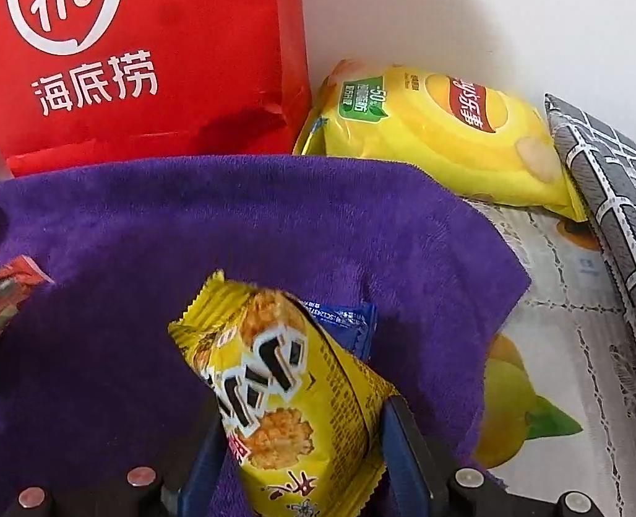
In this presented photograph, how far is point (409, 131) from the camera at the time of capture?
0.205m

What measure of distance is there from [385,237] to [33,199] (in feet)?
0.779

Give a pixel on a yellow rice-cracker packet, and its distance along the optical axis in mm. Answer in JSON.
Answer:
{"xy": [272, 356], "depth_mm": 77}

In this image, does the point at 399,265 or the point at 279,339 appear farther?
the point at 399,265

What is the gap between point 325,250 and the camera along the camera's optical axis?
0.610ft

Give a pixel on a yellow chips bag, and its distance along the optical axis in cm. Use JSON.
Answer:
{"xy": [446, 134], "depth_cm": 20.8}

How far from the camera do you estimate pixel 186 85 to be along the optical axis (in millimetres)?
171

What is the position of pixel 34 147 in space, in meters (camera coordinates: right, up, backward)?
(-0.195, 0.085, -0.205)

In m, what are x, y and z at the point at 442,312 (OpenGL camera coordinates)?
(0.047, -0.020, -0.138)

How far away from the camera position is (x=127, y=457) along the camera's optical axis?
0.406 ft

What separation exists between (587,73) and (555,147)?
0.132m

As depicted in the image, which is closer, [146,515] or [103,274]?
[146,515]

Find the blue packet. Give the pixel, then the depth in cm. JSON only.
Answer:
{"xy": [348, 320], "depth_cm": 14.7}

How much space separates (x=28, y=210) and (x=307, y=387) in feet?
0.841

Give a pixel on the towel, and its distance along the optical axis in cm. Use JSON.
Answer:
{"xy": [173, 233], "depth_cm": 20.3}

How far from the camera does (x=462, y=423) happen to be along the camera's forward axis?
0.102 m

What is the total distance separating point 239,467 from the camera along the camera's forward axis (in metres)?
0.084

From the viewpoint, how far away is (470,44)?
0.257 m

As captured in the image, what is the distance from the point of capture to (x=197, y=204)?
0.683 ft

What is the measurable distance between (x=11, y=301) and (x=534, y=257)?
0.880 ft

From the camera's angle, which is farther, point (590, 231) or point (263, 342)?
point (590, 231)
